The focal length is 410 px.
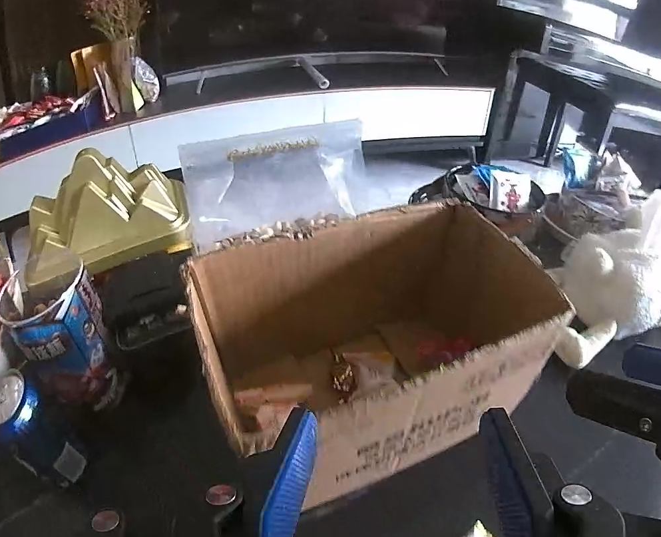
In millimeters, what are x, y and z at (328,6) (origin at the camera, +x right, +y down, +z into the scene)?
(-49, -994, 1329)

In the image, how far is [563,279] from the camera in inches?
17.69

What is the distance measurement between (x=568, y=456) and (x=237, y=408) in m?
0.296

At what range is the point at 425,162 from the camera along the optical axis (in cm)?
165.9

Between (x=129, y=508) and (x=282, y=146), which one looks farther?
(x=282, y=146)

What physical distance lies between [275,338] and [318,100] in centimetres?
110.2

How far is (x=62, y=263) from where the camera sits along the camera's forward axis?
0.354 m

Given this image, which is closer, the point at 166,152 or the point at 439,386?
the point at 439,386

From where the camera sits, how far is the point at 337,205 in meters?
0.491

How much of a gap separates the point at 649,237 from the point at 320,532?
48.0 centimetres

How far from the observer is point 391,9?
138.5 cm

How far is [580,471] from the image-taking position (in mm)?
284

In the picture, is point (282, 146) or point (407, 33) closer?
point (282, 146)

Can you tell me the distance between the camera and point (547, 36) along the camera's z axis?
3.681ft

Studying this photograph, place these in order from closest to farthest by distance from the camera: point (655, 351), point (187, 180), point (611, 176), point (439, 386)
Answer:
1. point (655, 351)
2. point (439, 386)
3. point (187, 180)
4. point (611, 176)

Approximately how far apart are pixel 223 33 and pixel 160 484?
4.806 feet

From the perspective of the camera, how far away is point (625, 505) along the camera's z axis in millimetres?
248

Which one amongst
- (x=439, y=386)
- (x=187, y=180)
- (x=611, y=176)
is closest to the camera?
(x=439, y=386)

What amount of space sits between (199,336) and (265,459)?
0.487ft

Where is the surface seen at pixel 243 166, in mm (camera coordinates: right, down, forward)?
(-95, -110, 426)

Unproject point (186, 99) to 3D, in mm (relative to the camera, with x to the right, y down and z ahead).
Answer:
(-498, -571, 1242)

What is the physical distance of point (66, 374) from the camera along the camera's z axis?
0.980ft

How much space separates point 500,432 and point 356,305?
0.913 feet
